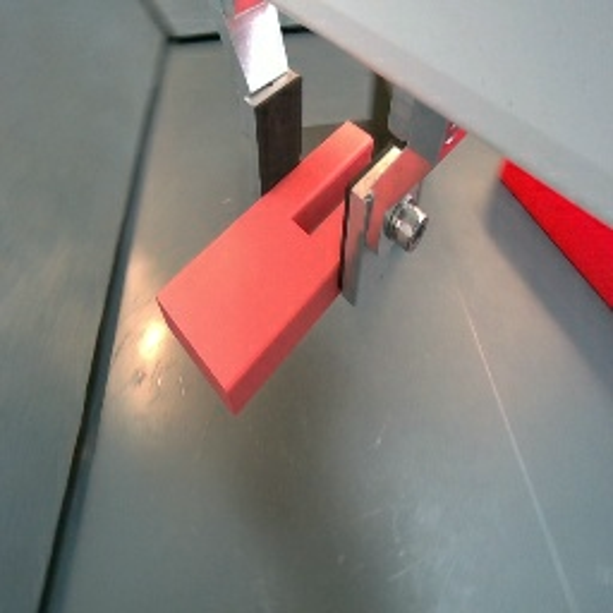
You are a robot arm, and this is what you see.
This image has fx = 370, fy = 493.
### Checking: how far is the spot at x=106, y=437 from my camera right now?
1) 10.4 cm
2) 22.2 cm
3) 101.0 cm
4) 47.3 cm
2

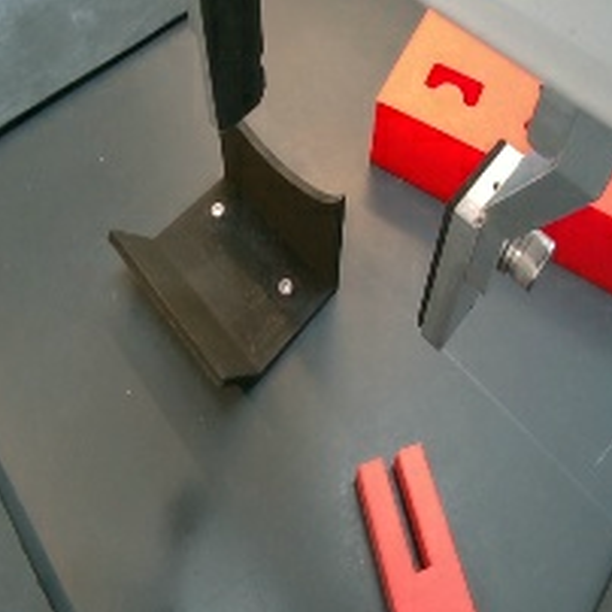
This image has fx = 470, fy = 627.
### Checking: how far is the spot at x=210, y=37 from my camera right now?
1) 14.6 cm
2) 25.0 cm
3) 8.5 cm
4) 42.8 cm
1

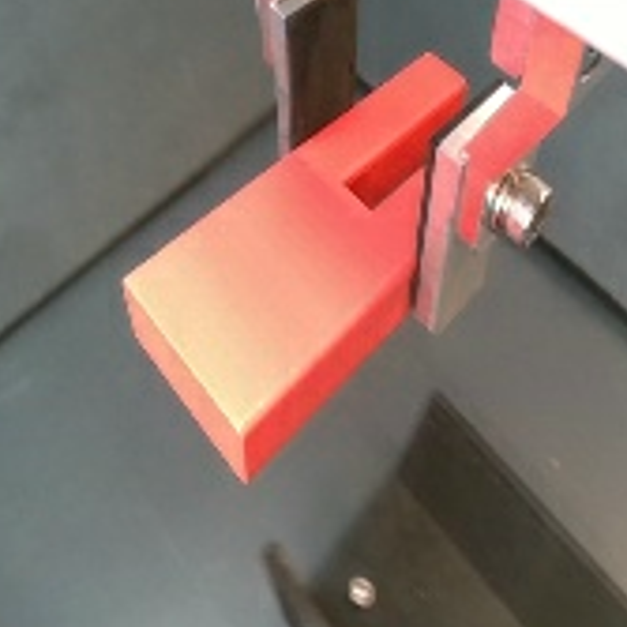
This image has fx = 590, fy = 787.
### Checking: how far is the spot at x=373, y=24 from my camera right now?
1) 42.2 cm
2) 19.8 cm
1

